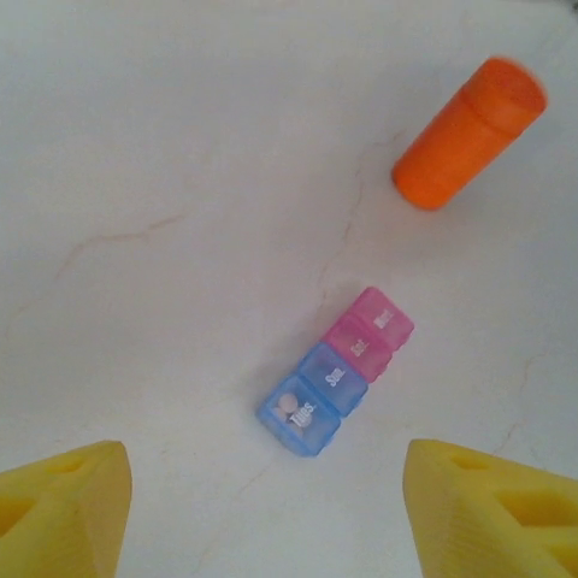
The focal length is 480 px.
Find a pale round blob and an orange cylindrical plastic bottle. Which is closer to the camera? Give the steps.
Pale round blob: at (287, 403), depth ≈ 25.5 cm
Orange cylindrical plastic bottle: at (469, 131), depth ≈ 31.7 cm
Depths: 25.5 < 31.7
Answer: pale round blob
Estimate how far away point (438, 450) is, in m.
0.083
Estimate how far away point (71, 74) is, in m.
0.333
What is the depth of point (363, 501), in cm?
26.6
